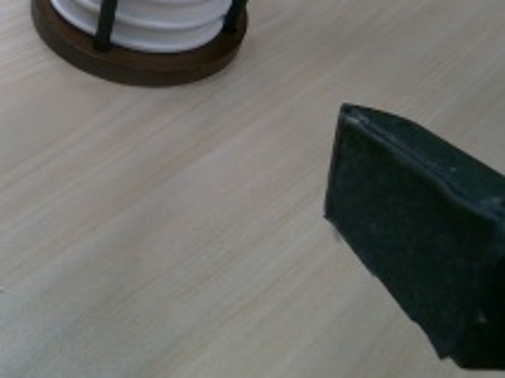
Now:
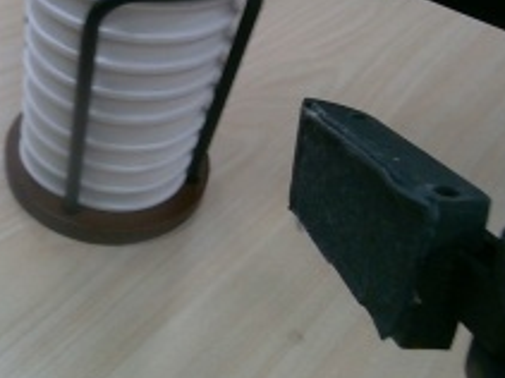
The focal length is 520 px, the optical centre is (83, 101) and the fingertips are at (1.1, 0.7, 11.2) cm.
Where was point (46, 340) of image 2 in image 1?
[75, 165]
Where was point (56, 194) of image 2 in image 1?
[86, 32]
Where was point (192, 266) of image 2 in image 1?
[227, 111]
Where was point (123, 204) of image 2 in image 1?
[157, 44]
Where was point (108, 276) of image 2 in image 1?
[140, 113]
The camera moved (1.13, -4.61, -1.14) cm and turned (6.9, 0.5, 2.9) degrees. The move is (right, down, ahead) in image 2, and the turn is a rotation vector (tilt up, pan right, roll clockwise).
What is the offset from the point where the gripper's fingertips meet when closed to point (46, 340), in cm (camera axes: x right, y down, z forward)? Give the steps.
Same point in image 1: (75, 165)
Lens distortion: small
Corrected for the turn = (75, 165) rotated by (-6.9, -0.5, -2.9) degrees = (75, 230)
Shift in y = 230 − 340 = -110 px
Pixels from centre = 230 − 101 = 129 px
Depth = (focal length × move down − pixels from centre × move ahead) / shift = (520 × (-4.61) − 129 × (-1.14)) / (-110) = (-2397.2 − (-147.06)) / (-110) = -2250.14 / (-110) = 20.5 cm
Right of the camera = (x − centre x) × depth / focal length = (46 − 83) × 20.5 / 520 = -1.5 cm
Down from the camera = (y − centre y) × depth / focal length = (340 − 101) × 20.5 / 520 = 9.4 cm
Offset = (right, down, depth) − fingertips = (-1.5, 9.4, 20.5) − (1.1, 0.7, 11.2) = (-2.6, 8.7, 9.3) cm
Is that point where the fingertips would close? no
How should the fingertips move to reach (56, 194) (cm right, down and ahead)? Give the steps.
Same point in image 1: (86, 32)
Lens distortion: small
Corrected for the turn = (86, 32) rotated by (-6.9, -0.5, -2.9) degrees = (80, 95)
Shift in y = 95 − 194 = -99 px
Pixels from centre = 95 − 101 = -6 px
Depth = (focal length × move down − pixels from centre × move ahead) / shift = (520 × (-4.61) − (-6) × (-1.14)) / (-99) = (-2397.2 − 6.84) / (-99) = -2404.04 / (-99) = 24.3 cm
Right of the camera = (x − centre x) × depth / focal length = (56 − 83) × 24.3 / 520 = -1.3 cm
Down from the camera = (y − centre y) × depth / focal length = (194 − 101) × 24.3 / 520 = 4.3 cm
Offset = (right, down, depth) − fingertips = (-1.3, 4.3, 24.3) − (1.1, 0.7, 11.2) = (-2.4, 3.6, 13.1) cm
Is that point where the fingertips would close? no
